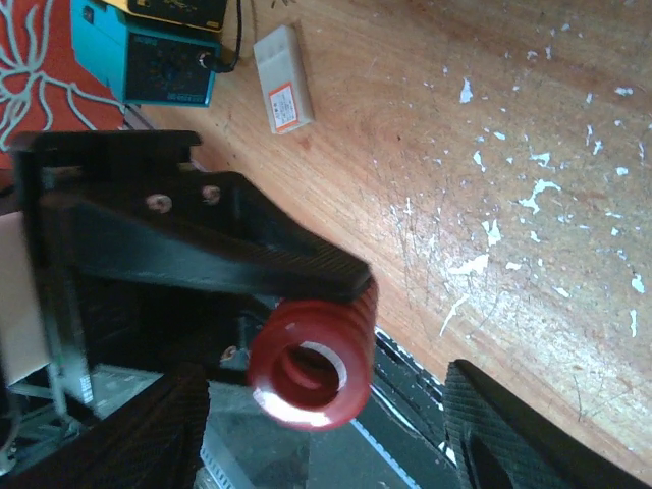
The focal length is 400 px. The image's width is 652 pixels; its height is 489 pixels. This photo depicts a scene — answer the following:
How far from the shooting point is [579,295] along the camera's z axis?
0.921 ft

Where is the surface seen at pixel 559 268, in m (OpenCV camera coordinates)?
(0.172, 0.019, 0.285)

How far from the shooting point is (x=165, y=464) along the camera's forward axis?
0.08 m

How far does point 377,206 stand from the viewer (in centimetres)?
37.8

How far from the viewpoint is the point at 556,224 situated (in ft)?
0.93

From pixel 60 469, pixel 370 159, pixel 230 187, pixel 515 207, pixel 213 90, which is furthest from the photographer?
pixel 213 90

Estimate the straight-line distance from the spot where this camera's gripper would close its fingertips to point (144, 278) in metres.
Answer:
0.05

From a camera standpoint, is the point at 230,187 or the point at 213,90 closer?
the point at 230,187

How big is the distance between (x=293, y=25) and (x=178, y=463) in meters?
0.42

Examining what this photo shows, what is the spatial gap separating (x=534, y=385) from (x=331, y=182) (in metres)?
0.26

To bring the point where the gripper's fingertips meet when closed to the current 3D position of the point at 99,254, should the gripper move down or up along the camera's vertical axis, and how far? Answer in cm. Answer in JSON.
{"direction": "up", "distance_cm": 3.0}

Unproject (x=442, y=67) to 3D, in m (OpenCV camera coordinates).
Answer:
(0.096, -0.140, 0.315)

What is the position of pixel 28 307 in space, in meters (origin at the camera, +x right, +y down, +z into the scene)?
(-0.093, 0.020, 0.124)

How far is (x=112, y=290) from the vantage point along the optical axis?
0.12 metres

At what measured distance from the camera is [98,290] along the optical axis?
11.6 cm

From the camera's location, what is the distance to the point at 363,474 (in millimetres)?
458

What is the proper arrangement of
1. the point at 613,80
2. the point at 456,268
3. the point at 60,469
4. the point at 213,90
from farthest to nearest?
the point at 213,90, the point at 456,268, the point at 613,80, the point at 60,469

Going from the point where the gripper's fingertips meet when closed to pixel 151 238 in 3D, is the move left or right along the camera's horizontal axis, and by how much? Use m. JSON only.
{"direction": "left", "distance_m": 0.044}

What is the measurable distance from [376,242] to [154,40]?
325 millimetres

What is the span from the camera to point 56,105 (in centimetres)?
59.2

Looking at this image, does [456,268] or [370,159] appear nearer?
[456,268]

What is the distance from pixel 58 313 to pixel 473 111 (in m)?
0.30

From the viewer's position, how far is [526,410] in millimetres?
66

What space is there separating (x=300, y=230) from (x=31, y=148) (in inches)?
3.11

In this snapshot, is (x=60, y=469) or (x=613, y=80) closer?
(x=60, y=469)

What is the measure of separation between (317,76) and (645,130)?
27.5cm

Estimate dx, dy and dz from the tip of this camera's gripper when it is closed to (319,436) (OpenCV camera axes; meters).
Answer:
(-0.005, 0.212, 0.402)
